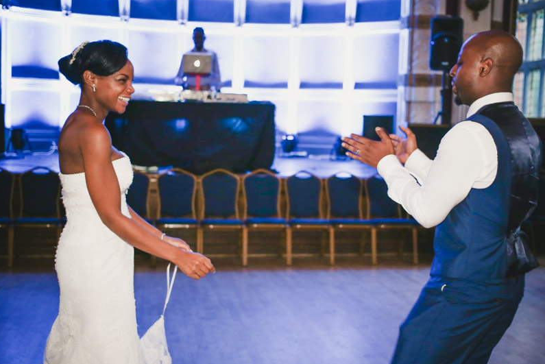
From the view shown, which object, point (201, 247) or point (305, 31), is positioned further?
point (305, 31)

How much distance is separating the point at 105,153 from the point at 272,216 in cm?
443

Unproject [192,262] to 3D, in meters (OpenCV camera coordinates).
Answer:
(-0.26, 0.26, 1.93)

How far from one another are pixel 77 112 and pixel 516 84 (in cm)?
886

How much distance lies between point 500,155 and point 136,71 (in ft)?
32.9

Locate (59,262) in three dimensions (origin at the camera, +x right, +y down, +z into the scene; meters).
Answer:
(-0.74, 0.28, 2.09)

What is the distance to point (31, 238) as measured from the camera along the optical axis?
6.20 meters

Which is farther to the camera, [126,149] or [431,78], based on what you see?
[431,78]

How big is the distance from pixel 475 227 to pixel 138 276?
4.32m

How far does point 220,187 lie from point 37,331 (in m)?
2.66

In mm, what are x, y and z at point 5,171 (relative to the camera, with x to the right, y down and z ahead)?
(-2667, -109, 6048)

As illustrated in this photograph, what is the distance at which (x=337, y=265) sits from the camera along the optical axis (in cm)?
620

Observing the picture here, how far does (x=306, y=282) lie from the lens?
5.49m

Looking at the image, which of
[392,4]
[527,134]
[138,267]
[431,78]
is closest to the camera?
[527,134]

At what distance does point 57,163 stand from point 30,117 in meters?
3.04

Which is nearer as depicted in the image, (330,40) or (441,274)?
(441,274)

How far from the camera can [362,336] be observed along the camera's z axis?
4.02 metres

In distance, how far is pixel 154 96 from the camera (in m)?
7.04

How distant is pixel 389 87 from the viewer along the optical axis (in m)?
10.9

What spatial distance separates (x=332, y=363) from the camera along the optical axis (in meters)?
3.53

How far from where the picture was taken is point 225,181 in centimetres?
629

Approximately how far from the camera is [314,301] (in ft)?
15.9

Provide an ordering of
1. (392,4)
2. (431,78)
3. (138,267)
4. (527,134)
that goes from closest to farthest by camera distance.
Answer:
(527,134) < (138,267) < (431,78) < (392,4)
